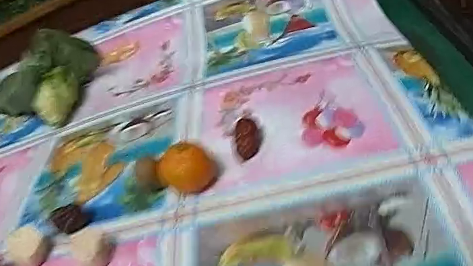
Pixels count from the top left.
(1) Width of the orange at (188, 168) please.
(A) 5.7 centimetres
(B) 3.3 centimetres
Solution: (B) 3.3 centimetres
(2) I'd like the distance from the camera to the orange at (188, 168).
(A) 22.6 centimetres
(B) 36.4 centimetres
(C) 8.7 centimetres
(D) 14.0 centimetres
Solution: (A) 22.6 centimetres
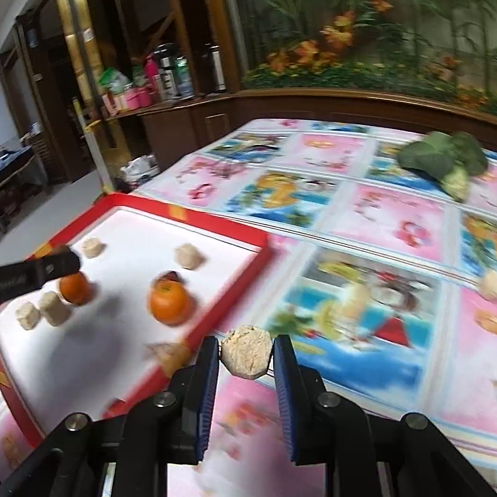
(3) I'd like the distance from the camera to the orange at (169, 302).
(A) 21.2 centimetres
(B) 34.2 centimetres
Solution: (A) 21.2 centimetres
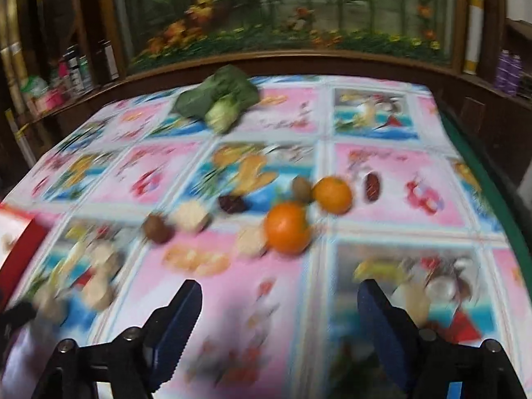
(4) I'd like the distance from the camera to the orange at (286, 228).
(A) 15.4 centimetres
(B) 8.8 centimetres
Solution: (A) 15.4 centimetres
